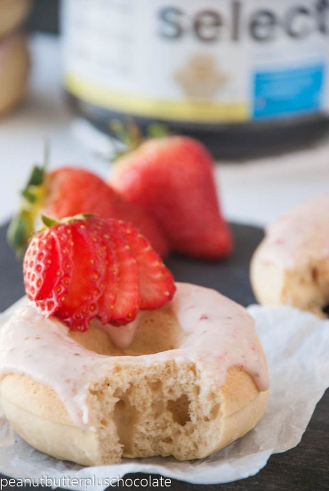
[request] What length does the strawberry stem at pixel (29, 206) have?
[reply] It's about 1.6 inches long.
[request] What distance separates the sliced strawberry at pixel (82, 275) from the camera?
[reply] Roughly 13.6 inches from the viewpoint.
